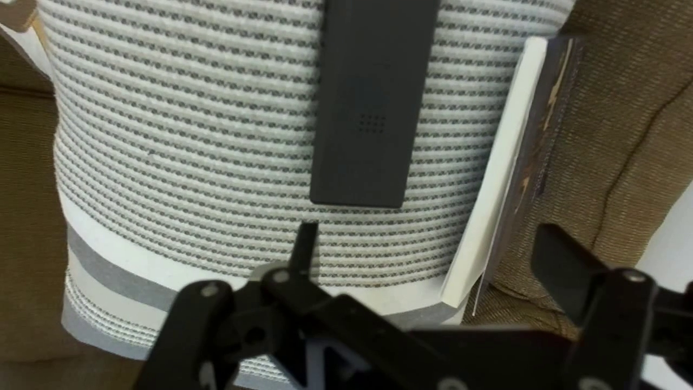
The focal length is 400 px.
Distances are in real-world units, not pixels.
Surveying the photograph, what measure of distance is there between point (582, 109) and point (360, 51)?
301mm

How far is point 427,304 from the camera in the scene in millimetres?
257

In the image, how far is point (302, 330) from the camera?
0.097 meters

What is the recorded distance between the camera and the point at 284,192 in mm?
195

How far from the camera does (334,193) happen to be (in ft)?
0.594

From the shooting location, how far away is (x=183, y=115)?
0.179 metres

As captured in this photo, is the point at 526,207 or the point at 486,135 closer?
the point at 486,135

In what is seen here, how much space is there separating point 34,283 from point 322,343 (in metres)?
0.684

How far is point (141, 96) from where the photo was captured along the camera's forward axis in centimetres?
18.0

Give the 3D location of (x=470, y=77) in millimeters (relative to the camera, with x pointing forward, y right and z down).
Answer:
(188, 57, -57)

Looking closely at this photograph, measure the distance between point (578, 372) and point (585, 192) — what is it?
0.384 m

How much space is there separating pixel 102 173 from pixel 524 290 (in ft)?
1.434

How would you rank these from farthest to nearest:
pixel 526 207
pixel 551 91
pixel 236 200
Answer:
pixel 526 207, pixel 551 91, pixel 236 200

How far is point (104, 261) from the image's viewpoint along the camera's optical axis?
249 millimetres

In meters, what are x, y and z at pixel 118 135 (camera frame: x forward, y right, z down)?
(0.196, -0.114, -0.030)

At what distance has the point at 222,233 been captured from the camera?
210 millimetres

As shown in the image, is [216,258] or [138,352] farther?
[138,352]

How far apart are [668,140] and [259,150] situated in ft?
1.293

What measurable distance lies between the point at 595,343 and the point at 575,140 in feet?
1.161

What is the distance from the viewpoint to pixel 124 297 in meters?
0.256

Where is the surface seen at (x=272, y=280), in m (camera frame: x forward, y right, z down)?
(0.113, -0.022, 0.024)

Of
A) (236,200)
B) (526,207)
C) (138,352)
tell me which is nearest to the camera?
(236,200)

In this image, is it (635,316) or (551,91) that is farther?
(551,91)
